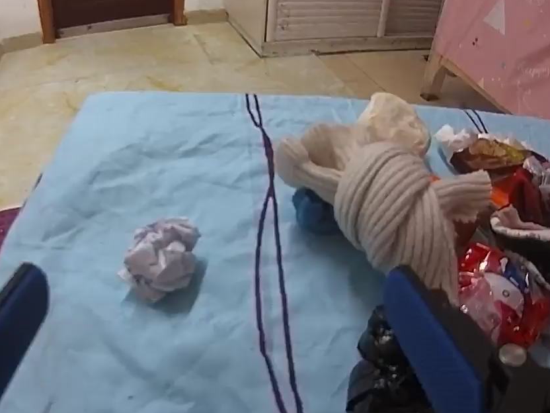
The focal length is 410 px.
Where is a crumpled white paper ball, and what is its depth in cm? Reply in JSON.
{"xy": [162, 260], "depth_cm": 17.9}
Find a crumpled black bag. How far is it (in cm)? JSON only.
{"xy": [382, 371], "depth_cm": 12.9}
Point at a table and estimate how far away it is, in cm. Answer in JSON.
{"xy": [184, 391], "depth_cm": 14.7}
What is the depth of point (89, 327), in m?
0.17
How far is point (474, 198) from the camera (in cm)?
18.5
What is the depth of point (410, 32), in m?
2.31
